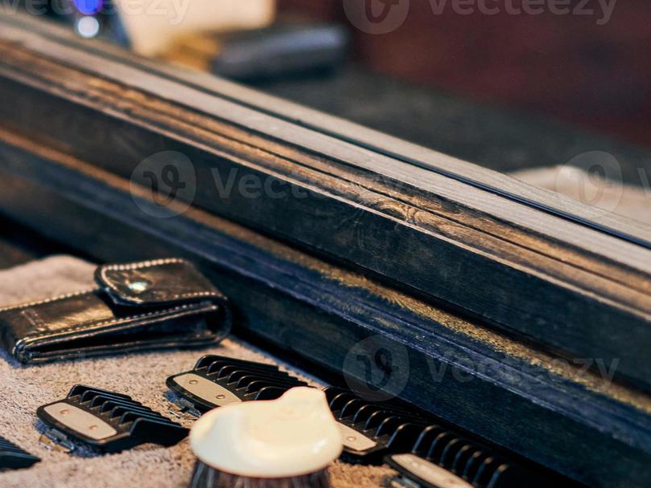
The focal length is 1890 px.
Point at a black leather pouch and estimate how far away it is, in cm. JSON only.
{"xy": [115, 314], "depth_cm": 83.2}
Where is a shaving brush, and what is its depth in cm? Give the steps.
Pixel: (266, 457)
Endpoints: (189, 486), (339, 429)
Apparent size = sqrt((339 - 189)**2 + (486 - 429)**2) = 160 px
True size ~ 5.7 cm
Distance = focal length * true size / apparent size = 1890 * 5.7 / 160 = 67.3 cm
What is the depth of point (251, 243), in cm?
86.1
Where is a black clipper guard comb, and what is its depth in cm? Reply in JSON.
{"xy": [465, 473], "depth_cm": 71.1}
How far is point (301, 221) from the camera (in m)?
0.83
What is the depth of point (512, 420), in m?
0.75
